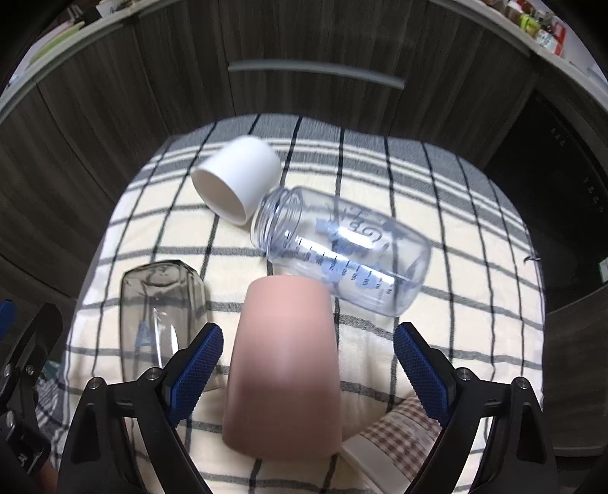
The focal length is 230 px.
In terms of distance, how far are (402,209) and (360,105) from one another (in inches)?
25.06

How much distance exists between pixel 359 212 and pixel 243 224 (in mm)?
109

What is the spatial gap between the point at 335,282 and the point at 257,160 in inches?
4.71

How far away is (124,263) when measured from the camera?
0.642ft

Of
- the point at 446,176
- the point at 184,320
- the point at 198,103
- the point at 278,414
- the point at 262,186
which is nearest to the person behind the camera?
the point at 278,414

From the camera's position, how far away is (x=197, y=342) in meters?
0.094

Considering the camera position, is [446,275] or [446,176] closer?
[446,275]

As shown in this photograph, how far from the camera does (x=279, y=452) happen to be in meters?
0.085

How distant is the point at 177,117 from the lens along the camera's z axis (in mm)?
781

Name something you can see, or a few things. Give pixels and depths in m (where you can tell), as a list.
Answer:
- clear glass (162, 315)
- clear measuring bottle (342, 252)
- checked cloth (474, 304): 0.193 m
- pink cup (283, 364): 0.113 m
- brown-checked paper cup (399, 431): 0.107 m
- white cup (238, 180): 0.169 m

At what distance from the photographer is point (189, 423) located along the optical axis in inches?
5.56

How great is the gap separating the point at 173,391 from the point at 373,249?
5.17 inches

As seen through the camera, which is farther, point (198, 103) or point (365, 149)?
point (198, 103)

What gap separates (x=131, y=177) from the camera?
0.733m

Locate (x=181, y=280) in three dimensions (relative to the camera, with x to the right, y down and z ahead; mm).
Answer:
(-86, 13, 144)

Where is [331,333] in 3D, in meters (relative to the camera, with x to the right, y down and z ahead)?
(0.014, 0.043, 0.136)

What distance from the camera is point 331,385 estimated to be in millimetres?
116

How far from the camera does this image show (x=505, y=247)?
223mm
